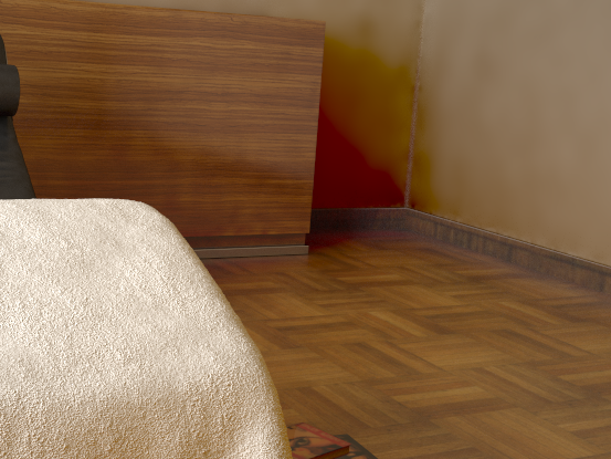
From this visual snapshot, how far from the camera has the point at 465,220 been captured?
4.22m

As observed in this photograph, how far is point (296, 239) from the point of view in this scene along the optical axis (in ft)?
12.5

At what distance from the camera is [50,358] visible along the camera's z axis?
3.96 feet

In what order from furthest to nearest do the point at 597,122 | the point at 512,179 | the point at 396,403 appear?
1. the point at 512,179
2. the point at 597,122
3. the point at 396,403

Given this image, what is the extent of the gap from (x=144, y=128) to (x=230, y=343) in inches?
83.9

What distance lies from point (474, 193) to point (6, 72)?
7.67ft

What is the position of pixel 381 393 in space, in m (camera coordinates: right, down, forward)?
(0.18, 0.38, 2.35)

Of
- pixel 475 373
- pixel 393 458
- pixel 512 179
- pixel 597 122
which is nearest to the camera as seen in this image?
pixel 393 458

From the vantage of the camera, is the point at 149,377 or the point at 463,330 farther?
the point at 463,330

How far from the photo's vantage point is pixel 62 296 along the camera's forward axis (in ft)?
4.30

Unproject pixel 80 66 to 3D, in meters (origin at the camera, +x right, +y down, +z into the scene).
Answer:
(-0.75, -0.54, 3.19)

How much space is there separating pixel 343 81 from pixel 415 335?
1.70m

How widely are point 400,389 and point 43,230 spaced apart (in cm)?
119

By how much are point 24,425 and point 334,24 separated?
3.27 m

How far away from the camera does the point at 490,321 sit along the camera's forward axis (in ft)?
10.1

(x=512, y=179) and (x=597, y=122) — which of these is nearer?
(x=597, y=122)

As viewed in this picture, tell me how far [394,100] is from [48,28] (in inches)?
71.1

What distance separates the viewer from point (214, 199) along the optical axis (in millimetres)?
3551

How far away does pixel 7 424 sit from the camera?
112 cm

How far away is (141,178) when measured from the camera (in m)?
3.39

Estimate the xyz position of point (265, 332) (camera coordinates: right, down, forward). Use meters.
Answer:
(-0.11, 0.28, 2.75)

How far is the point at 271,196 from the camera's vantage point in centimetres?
367

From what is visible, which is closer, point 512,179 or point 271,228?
point 271,228
